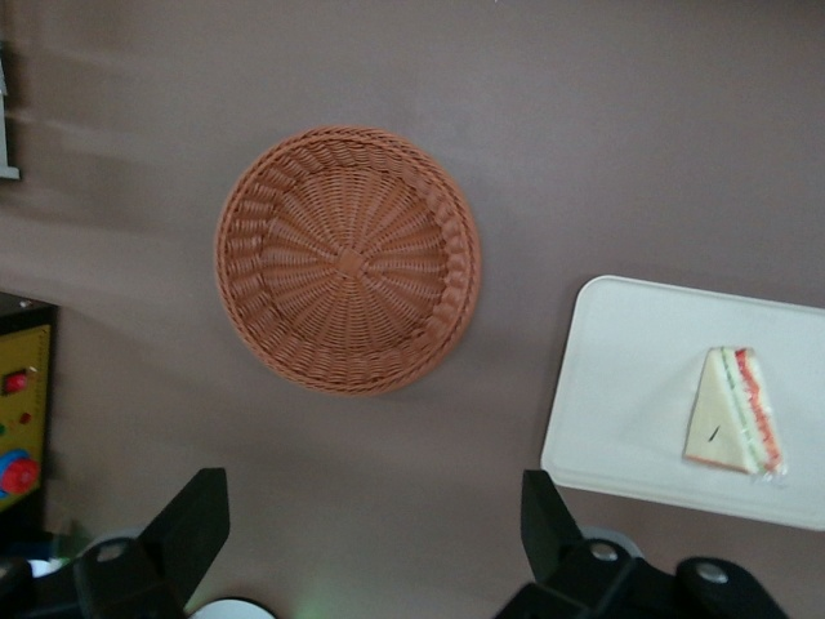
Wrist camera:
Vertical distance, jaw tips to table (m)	0.442
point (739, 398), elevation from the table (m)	0.051
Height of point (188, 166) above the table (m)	0.000
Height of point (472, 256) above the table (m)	0.060
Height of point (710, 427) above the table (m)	0.038
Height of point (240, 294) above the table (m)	0.039
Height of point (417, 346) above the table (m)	0.035
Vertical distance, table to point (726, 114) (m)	0.000
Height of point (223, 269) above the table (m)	0.051
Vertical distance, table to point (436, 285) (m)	0.016
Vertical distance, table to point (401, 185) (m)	0.016
